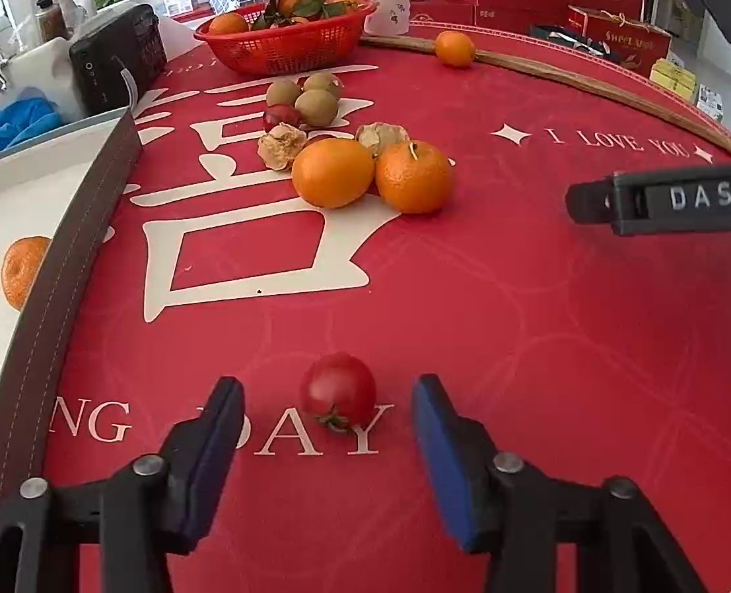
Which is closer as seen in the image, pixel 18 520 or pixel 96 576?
pixel 18 520

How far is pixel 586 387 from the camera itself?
0.13 m

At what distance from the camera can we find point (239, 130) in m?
0.25

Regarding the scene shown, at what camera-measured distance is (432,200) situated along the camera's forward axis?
17.1 centimetres

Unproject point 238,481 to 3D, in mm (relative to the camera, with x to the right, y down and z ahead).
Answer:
(-38, 58, 112)

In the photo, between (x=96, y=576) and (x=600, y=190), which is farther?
(x=600, y=190)

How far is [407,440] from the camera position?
0.12 meters

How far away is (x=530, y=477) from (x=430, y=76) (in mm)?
308

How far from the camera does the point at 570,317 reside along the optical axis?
0.480ft

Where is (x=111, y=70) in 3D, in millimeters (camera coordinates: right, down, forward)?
(-204, -187, 247)

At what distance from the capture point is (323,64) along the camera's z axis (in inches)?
12.09

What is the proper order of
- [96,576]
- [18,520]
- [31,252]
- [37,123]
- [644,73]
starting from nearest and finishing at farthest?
1. [18,520]
2. [96,576]
3. [31,252]
4. [37,123]
5. [644,73]

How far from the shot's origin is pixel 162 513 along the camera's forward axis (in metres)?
0.06

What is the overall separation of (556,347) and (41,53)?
1.322ft

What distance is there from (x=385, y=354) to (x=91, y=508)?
0.10 metres

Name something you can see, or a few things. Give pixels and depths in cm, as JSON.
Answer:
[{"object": "red-clothed bench", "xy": [535, 309], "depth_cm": 15.0}, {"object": "grey tray", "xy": [85, 243], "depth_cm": 16.4}, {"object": "cherry tomato", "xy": [339, 391], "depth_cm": 11.0}]

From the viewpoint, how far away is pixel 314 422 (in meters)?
0.12

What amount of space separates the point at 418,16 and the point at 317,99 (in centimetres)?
124.1
